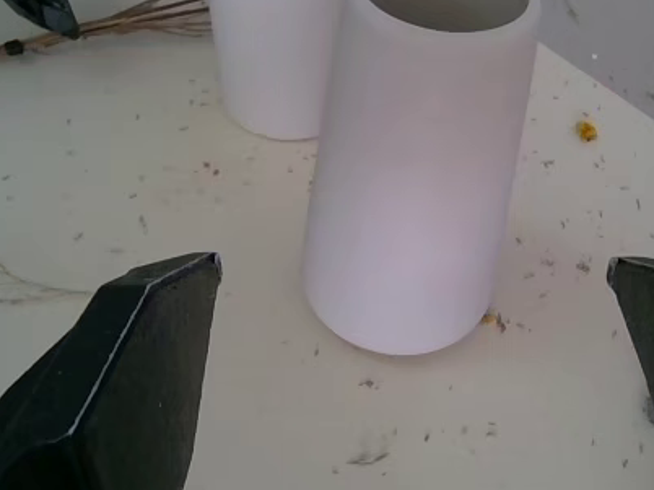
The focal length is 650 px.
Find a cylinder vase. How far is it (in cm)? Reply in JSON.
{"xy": [415, 147], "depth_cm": 19.9}
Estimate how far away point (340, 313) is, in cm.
25.7
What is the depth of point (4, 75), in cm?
36.3
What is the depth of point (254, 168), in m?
0.333
